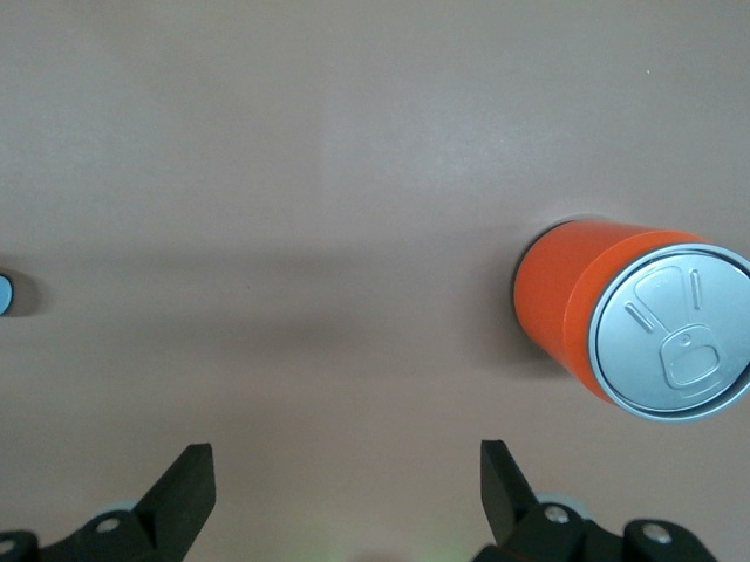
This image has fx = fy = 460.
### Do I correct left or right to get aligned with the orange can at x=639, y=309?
right

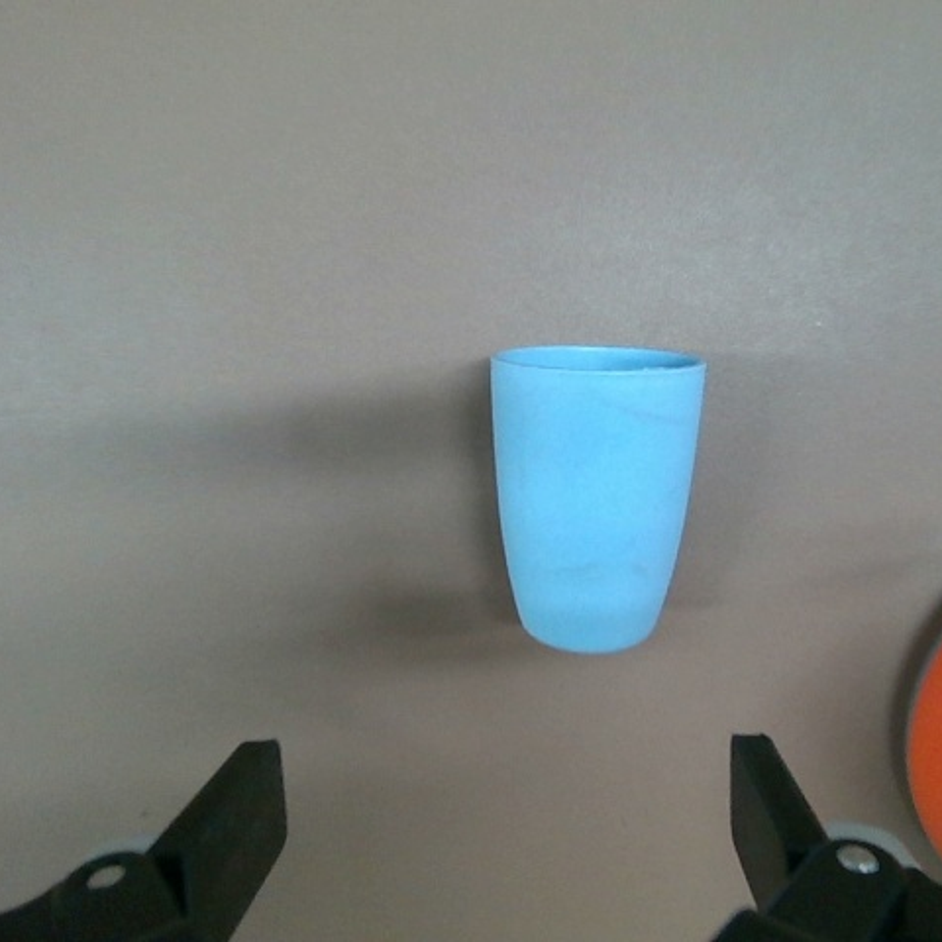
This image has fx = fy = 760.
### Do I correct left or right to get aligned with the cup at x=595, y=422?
right

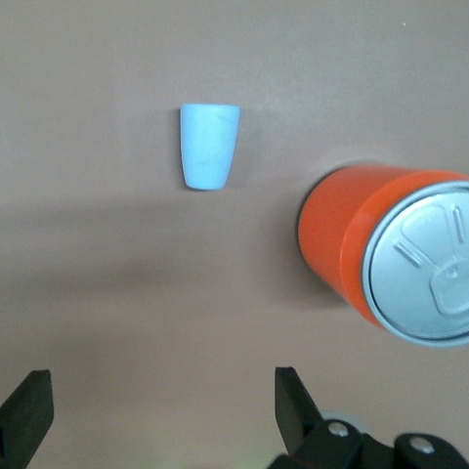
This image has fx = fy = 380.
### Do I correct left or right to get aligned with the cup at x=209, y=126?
right

